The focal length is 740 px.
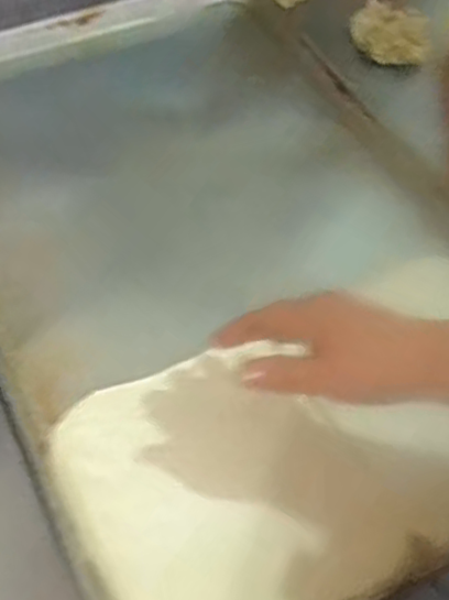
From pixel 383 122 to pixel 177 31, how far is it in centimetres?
23.5

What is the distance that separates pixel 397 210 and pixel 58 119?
0.324m

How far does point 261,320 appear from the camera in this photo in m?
0.465

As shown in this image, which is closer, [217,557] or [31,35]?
[217,557]

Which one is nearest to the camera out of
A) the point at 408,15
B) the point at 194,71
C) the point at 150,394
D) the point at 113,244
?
the point at 150,394

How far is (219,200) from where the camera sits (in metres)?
0.670

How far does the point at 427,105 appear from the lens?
762 mm

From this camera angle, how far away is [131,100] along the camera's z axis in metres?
0.708

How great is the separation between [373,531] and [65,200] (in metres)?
0.380

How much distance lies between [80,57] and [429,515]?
1.680 feet

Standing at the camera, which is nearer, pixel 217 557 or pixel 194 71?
pixel 217 557

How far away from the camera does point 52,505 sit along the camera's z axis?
0.473 meters

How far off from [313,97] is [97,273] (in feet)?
0.913

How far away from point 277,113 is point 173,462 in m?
0.366

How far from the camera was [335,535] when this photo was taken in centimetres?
49.6

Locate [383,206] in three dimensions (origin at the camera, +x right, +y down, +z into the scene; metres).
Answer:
(0.140, -0.083, 0.655)

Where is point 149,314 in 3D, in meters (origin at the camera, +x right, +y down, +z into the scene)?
(-0.063, 0.012, 0.614)

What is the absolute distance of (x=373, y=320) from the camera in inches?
17.98

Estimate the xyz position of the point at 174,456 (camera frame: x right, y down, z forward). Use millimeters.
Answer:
(-35, 108, 515)

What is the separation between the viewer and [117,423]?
527mm

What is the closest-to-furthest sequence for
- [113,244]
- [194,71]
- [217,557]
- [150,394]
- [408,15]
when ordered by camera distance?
[217,557], [150,394], [113,244], [194,71], [408,15]

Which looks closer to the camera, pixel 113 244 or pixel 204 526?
pixel 204 526

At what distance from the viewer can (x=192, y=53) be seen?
73.5cm
